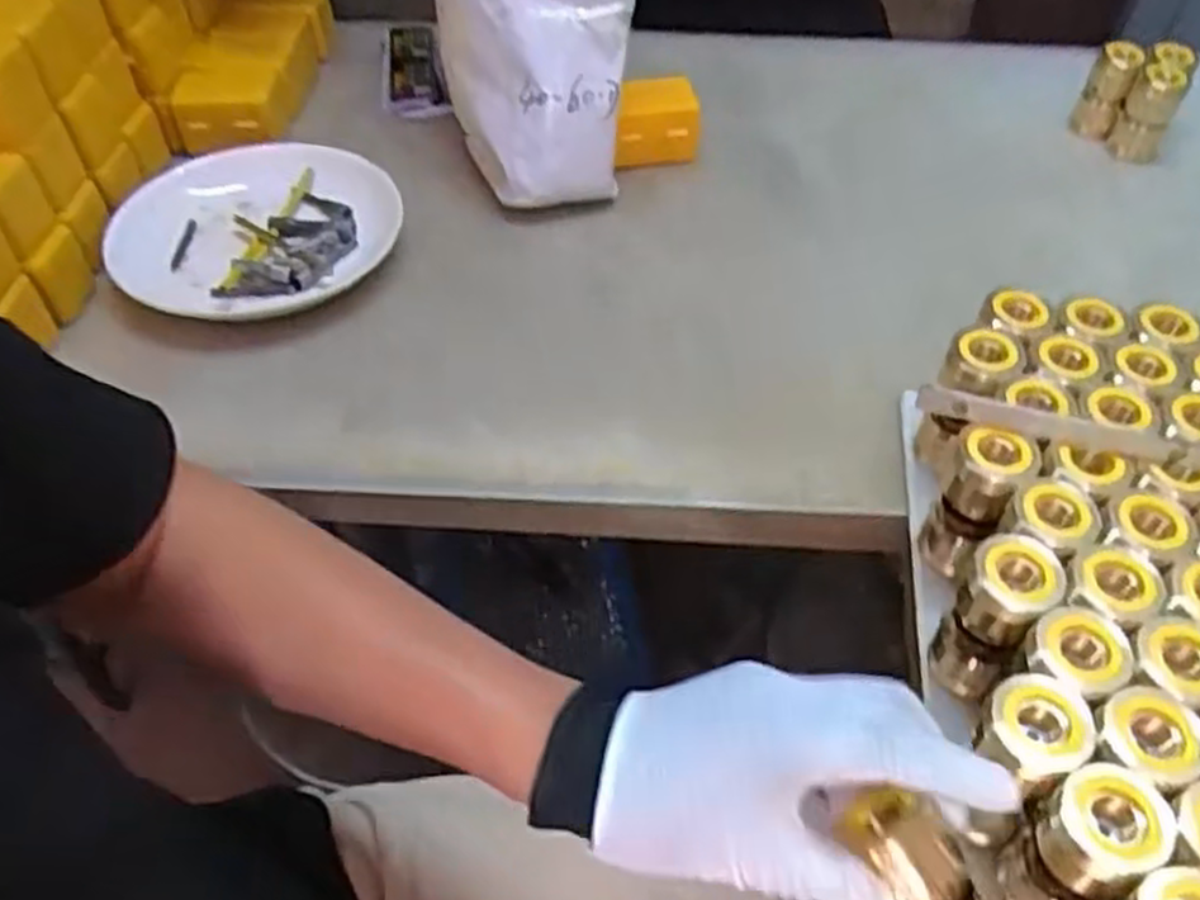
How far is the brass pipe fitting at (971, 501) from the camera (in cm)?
50.4
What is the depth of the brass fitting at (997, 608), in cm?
45.9
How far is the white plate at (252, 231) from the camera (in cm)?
70.4
